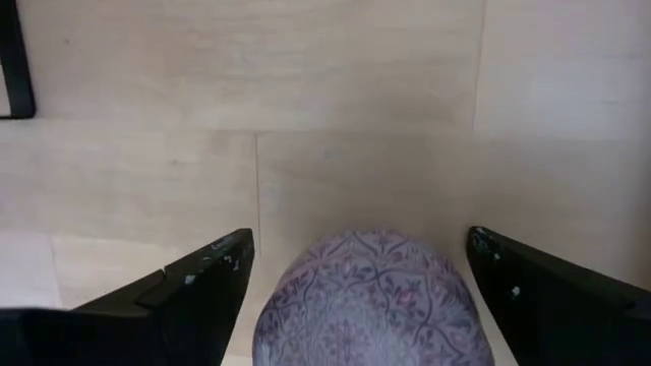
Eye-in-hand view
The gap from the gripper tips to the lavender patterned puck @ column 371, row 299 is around 37 mm.
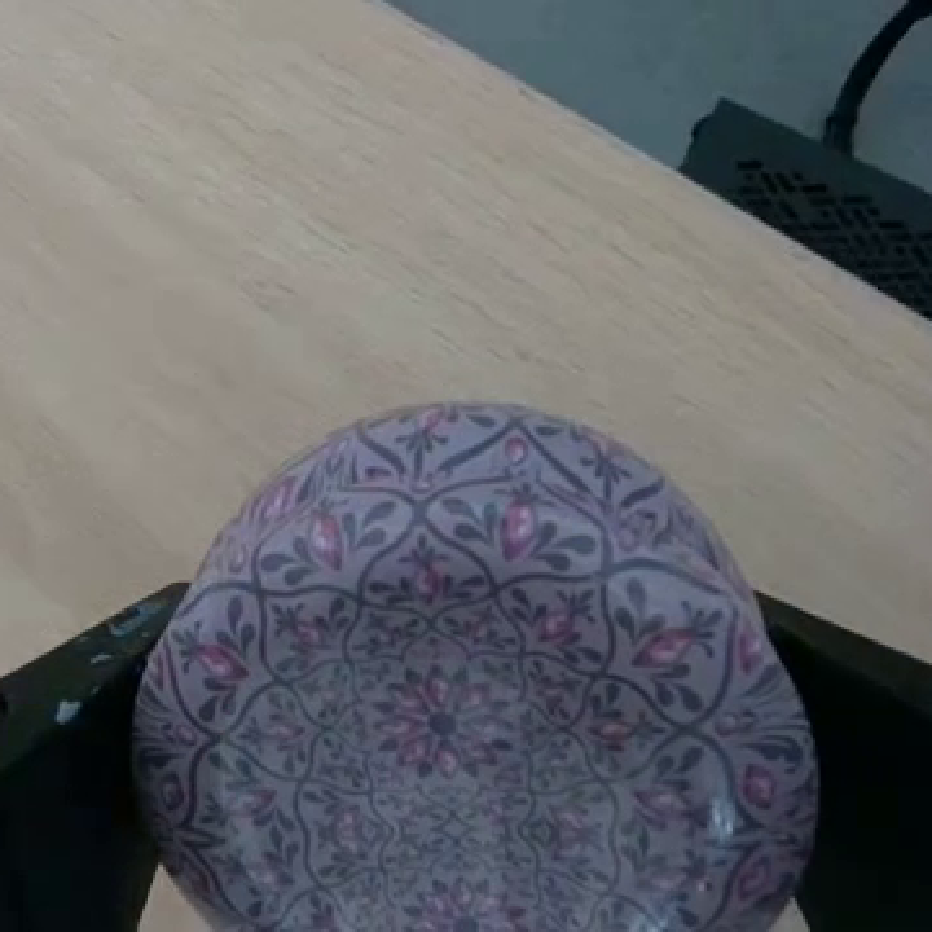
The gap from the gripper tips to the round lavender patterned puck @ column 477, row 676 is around 37 mm.
